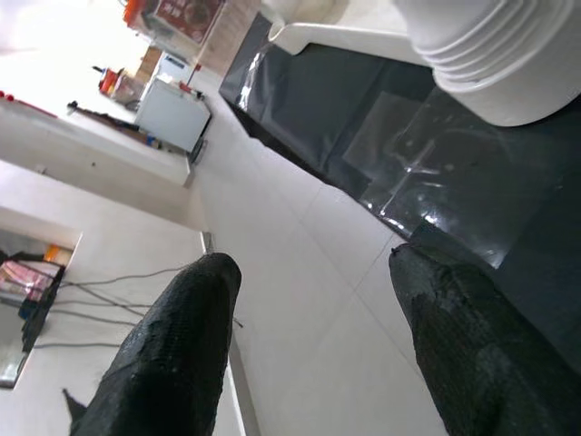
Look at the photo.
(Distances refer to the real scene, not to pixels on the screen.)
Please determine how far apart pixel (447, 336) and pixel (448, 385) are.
Roughly 10 millimetres in a straight line.

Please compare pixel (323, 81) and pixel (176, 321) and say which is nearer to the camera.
Pixel (176, 321) is the nearer one.

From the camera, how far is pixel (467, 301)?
Around 67 millimetres.

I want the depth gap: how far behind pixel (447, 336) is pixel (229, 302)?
21 millimetres behind.

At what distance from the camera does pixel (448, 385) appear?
71 millimetres from the camera.

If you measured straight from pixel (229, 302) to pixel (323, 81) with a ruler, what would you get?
Roughly 340 millimetres.

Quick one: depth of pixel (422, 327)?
Approximately 80 millimetres.

